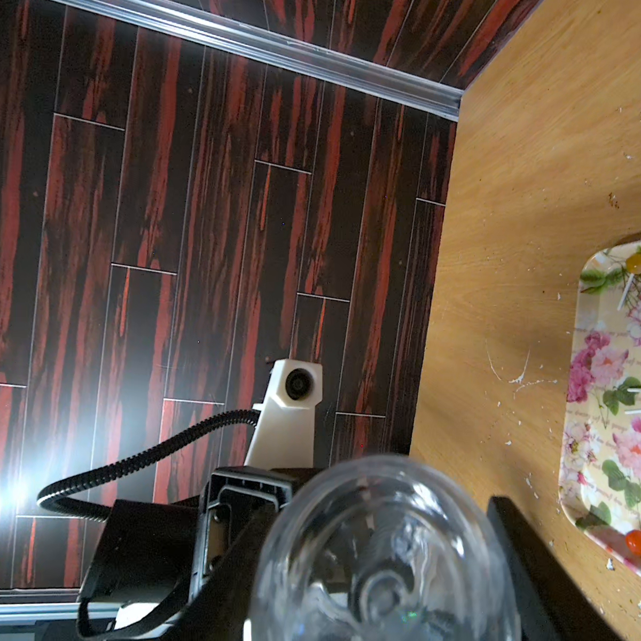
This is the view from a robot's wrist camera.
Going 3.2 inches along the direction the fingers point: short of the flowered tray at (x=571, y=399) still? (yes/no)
yes
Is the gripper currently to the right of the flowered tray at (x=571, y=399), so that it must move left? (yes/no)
no
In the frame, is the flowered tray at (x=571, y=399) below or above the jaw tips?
above
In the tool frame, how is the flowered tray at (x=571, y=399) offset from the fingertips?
right: 6.6 inches / down: 4.3 inches / forward: 7.4 inches
